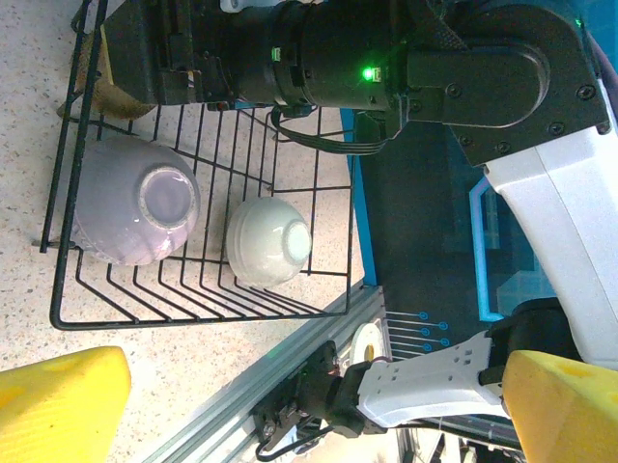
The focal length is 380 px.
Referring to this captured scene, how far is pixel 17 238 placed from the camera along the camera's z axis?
0.293 metres

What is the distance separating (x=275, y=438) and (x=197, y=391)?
0.158 m

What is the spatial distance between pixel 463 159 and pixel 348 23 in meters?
0.543

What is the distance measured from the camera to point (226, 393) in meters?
0.461

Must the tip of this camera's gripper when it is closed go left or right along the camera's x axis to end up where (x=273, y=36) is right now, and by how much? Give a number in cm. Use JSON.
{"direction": "left", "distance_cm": 2.1}

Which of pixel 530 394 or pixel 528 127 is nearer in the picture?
pixel 530 394

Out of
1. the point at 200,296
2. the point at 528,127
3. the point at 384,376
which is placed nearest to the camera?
the point at 528,127

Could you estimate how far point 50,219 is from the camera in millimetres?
305

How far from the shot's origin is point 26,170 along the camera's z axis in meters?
0.299

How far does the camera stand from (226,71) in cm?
22.5

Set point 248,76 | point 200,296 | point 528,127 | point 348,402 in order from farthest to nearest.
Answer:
point 348,402
point 200,296
point 248,76
point 528,127

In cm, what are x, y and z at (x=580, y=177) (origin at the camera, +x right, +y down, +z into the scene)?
(13.2, -2.6, 18.0)

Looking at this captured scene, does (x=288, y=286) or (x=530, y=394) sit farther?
(x=288, y=286)

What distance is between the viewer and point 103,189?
0.280 meters

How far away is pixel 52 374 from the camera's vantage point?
0.245 feet

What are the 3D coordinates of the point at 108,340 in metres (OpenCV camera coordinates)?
(-0.187, 0.102, 0.347)

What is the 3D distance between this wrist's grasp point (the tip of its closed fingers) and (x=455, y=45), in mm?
141

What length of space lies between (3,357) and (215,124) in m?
0.310

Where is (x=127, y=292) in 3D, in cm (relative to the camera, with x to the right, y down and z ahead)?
(-16.5, 5.6, 34.1)

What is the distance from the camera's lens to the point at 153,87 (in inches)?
8.83

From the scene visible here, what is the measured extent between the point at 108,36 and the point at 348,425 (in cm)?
47.3

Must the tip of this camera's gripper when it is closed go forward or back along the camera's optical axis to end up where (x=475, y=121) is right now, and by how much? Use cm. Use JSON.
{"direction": "forward", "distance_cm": 7.3}

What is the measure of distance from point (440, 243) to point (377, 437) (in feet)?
1.407

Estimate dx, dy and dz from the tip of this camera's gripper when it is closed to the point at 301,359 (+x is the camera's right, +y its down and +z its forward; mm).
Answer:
(-13, 166, 493)

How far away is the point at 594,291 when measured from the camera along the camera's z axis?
22.2 centimetres

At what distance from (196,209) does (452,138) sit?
509 mm

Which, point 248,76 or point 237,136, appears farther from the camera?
point 237,136
